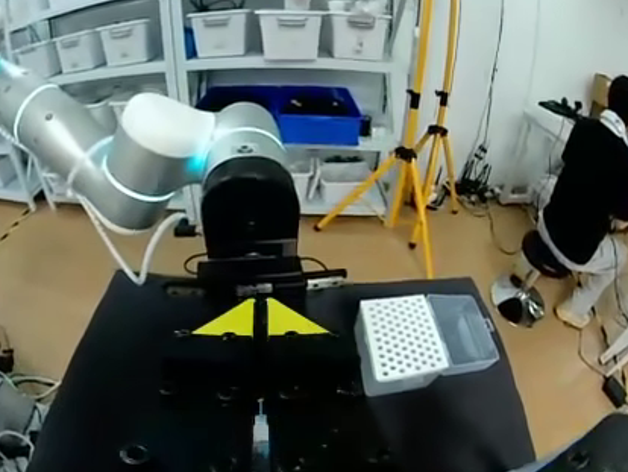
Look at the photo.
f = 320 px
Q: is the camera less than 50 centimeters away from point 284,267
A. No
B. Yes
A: B. Yes
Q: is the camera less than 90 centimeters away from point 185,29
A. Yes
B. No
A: B. No
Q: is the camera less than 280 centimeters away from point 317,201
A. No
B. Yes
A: B. Yes
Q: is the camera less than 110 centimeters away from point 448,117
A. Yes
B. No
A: B. No
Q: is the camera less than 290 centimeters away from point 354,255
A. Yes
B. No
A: A. Yes
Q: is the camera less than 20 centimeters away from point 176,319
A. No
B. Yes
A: A. No
